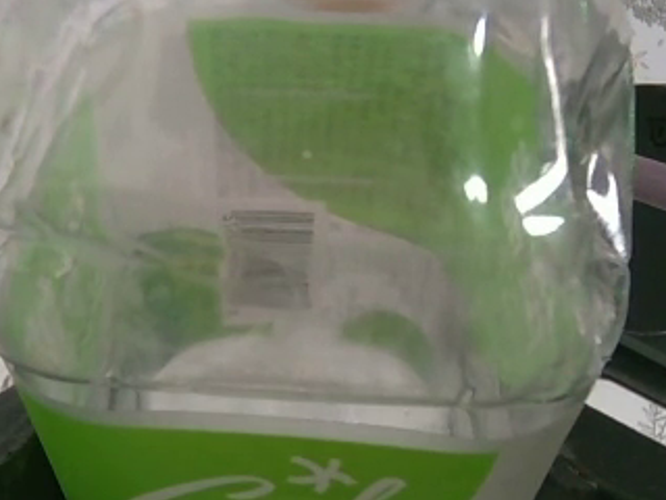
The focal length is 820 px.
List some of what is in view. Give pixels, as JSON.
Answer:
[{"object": "green-labelled bottle", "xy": [294, 248]}]

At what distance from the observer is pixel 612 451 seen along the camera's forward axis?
0.087 metres

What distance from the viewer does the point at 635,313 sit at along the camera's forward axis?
0.197 m

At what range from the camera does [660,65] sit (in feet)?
1.523

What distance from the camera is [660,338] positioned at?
0.292 meters
